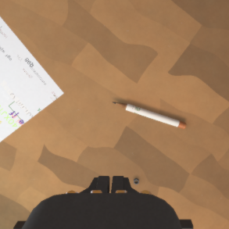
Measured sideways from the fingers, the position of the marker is 2.0 in right.
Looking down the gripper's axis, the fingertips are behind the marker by 9.1 in.
